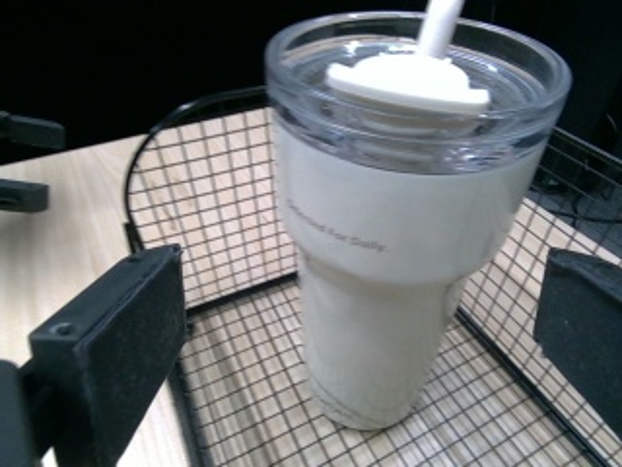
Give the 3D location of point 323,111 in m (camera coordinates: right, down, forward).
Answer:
(0.004, -0.034, 0.118)

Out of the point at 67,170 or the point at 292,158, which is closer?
the point at 292,158

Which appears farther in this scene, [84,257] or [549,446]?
[84,257]

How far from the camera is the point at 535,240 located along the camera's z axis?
39.5 cm

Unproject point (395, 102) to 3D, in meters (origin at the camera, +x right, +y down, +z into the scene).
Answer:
(0.021, -0.032, 0.103)

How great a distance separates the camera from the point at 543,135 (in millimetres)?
125

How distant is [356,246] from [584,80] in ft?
5.095

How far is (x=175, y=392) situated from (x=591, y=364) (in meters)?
0.245

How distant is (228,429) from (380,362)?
0.118 meters

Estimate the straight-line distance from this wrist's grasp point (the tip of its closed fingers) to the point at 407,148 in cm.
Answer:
3.3

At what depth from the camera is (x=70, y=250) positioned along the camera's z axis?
0.378 m

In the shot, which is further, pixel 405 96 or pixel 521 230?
pixel 521 230

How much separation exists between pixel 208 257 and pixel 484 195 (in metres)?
0.287

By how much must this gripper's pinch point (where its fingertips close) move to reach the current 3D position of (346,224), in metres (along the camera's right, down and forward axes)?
(0.001, -0.009, 0.024)

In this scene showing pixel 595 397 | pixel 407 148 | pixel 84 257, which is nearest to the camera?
pixel 595 397

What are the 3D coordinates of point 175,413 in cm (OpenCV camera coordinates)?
(-8.5, 11.3, 26.6)

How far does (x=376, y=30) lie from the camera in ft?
0.559

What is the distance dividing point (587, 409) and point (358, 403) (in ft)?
0.512

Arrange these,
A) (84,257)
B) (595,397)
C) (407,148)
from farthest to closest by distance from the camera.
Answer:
(84,257), (407,148), (595,397)

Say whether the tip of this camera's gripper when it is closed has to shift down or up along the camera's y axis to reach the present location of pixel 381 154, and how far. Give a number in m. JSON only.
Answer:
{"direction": "up", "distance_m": 0.028}

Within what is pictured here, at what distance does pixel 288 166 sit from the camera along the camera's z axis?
0.143 meters

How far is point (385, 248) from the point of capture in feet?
0.448

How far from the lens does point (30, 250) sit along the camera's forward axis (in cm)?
37.7

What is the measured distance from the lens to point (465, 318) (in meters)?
0.322

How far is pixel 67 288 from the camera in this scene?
34.4cm

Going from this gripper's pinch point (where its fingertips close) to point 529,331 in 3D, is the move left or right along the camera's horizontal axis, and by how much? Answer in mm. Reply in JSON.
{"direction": "right", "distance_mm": 153}
